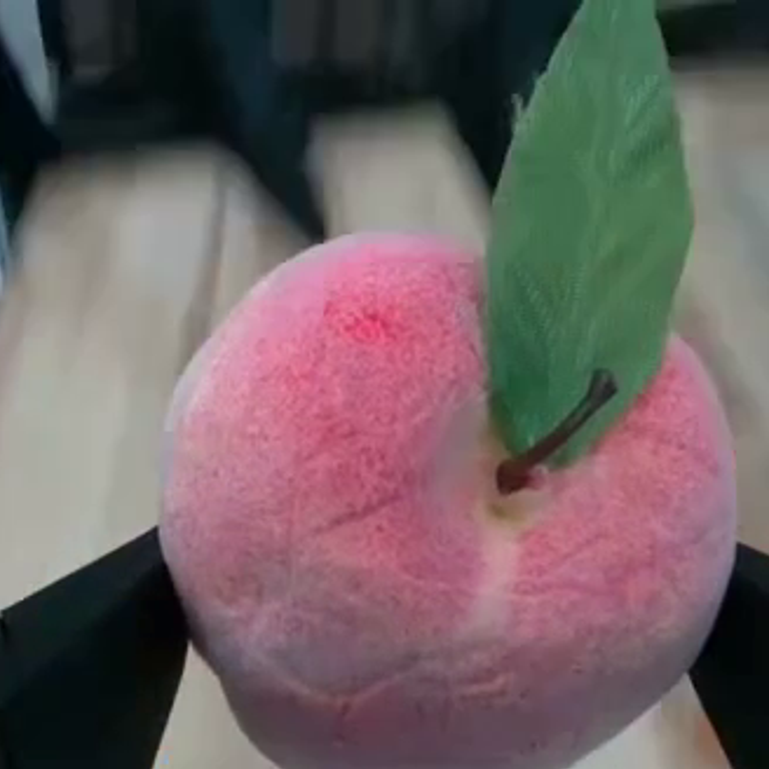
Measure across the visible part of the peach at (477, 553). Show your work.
Physical size ≈ 6.3 cm
Edges: (167, 425), (699, 646)
Size in the image = √((699 - 167)² + (646 - 425)²) = 576 px
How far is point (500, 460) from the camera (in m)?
0.076
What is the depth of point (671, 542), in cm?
7.8
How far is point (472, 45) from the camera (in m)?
0.228
